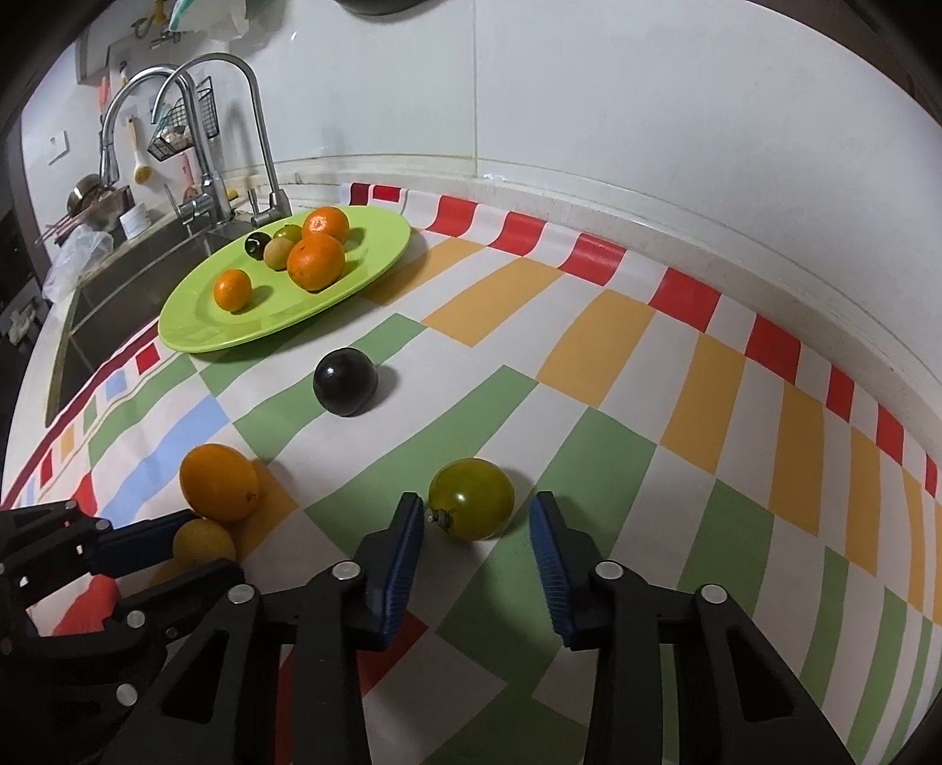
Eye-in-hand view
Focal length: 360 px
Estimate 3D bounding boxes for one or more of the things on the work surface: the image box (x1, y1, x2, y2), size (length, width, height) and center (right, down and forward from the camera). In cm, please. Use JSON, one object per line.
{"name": "green tomato", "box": [428, 458, 515, 541], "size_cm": [2.7, 2.2, 2.3], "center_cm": [0.0, 4.2, 11.5]}

